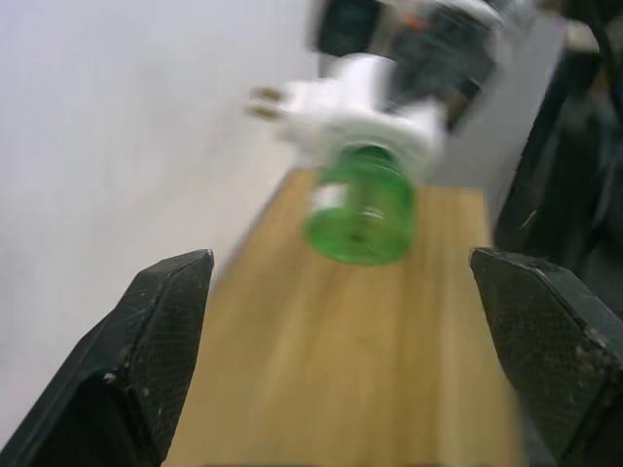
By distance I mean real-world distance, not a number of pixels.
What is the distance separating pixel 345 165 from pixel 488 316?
83 mm

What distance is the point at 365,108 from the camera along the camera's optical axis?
0.489ft

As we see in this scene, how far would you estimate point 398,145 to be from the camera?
15.4cm

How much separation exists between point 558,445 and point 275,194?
0.50 metres

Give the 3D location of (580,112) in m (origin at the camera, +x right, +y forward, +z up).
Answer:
(0.579, 0.804, 0.242)

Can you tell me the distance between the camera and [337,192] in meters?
0.15

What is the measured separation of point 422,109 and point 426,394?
25.5cm

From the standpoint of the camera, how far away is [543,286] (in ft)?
0.24

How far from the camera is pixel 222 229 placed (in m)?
0.41

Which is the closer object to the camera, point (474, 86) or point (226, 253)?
point (474, 86)

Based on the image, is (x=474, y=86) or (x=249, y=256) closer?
(x=474, y=86)

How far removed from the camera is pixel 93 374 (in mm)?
57

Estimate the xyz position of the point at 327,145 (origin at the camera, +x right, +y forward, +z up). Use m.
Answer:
(0.008, 0.162, 0.034)

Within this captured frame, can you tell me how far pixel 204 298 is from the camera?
0.10 meters

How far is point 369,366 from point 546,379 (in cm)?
29.2

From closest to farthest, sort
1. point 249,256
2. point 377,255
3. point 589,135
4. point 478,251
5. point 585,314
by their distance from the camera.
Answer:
point 585,314, point 478,251, point 377,255, point 249,256, point 589,135

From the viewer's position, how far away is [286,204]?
0.56m

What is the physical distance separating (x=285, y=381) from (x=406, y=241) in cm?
23.5

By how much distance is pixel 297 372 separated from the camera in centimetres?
34.4

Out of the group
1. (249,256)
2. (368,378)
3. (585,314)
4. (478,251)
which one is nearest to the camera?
(585,314)

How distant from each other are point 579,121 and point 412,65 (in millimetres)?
859

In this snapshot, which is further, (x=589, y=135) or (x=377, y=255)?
(x=589, y=135)

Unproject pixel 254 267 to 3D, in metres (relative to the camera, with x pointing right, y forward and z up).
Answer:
(-0.063, 0.461, -0.047)
